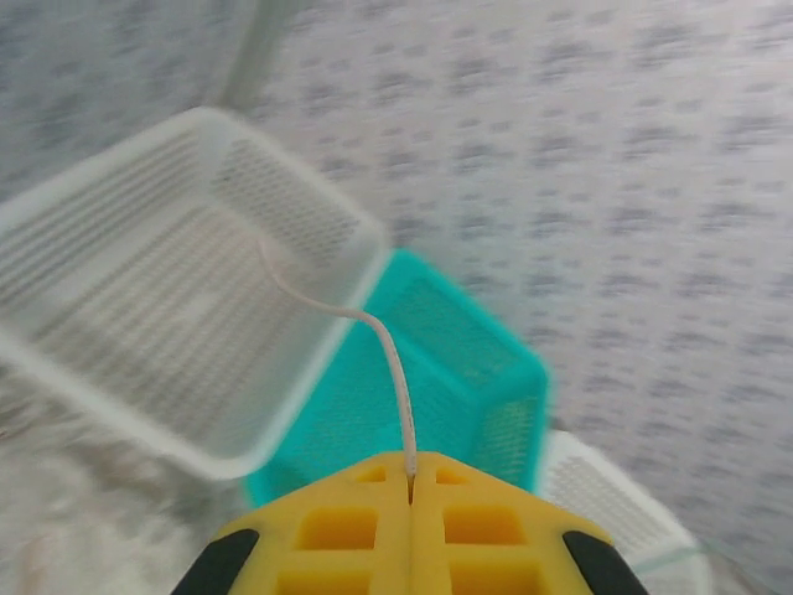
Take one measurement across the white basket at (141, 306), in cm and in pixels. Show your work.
True size ≈ 26.8 cm
Opposite edges: (35, 188), (326, 362)
Size in pixels = √((326 − 35)² + (362 − 188)²) = 339 px
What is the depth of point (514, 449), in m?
0.547
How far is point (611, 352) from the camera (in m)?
0.643
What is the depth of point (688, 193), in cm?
49.2
